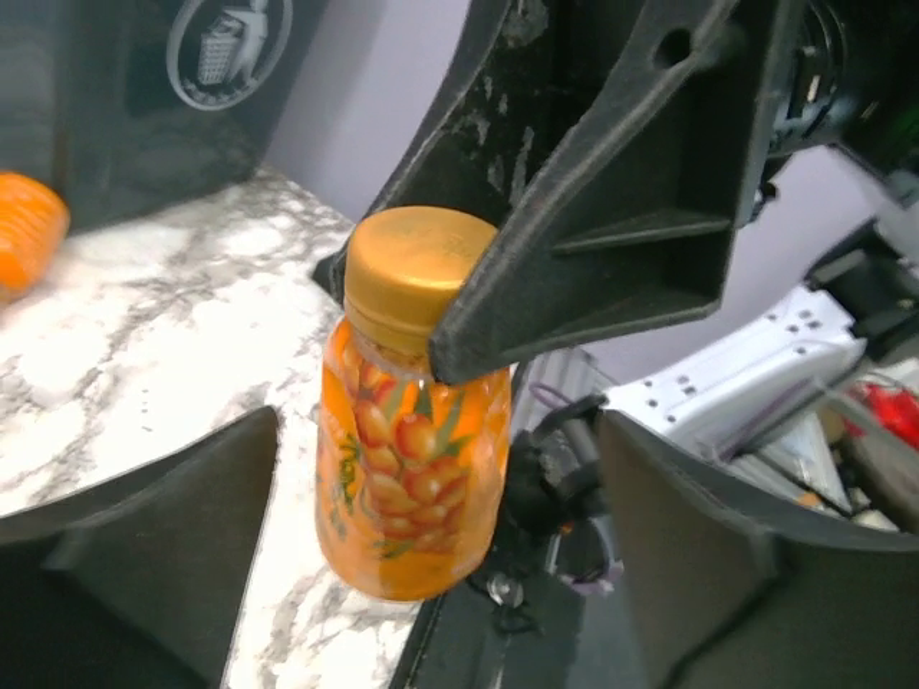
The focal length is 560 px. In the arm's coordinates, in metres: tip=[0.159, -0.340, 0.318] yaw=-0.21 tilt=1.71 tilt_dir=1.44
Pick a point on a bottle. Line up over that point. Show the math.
Bottle: pixel (412, 448)
Going straight down, the gripper lands at: (438, 422)
Offset right in the picture ≈ -0.005 m
Offset up in the picture ≈ -0.007 m
Picture right, in the arm's axes = (cos(yaw), sin(yaw)) = (cos(-0.21), sin(-0.21)) = (0.978, -0.208)
Picture up, in the arm's axes = (-sin(yaw), cos(yaw)) = (0.208, 0.978)
Move = offset right × picture right + offset up × picture up = -0.005 × (0.978, -0.208) + (-0.007) × (0.208, 0.978) = (-0.006, -0.006) m
Target = tip + move = (0.159, -0.340) + (-0.006, -0.006) = (0.153, -0.346) m
Distance to move = √((-0.006)² + (-0.006)²) = 0.008 m
Lined up already (within 0.02 m)? 0.008 < 0.02, so yes
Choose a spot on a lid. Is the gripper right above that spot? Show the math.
Lid: pixel (412, 254)
Going straight down, the gripper lands at: (438, 422)
Offset right in the picture ≈ -0.025 m
Offset up in the picture ≈ 0.016 m
Picture right, in the arm's axes = (cos(yaw), sin(yaw)) = (cos(-0.21), sin(-0.21)) = (0.978, -0.208)
Picture up, in the arm's axes = (-sin(yaw), cos(yaw)) = (0.208, 0.978)
Move = offset right × picture right + offset up × picture up = -0.025 × (0.978, -0.208) + 0.016 × (0.208, 0.978) = (-0.021, 0.021) m
Target = tip + move = (0.159, -0.340) + (-0.021, 0.021) = (0.138, -0.319) m
Distance to move = √((-0.021)² + 0.021²) = 0.030 m
Lined up (within 0.02 m)? 0.030 ≥ 0.02, so no
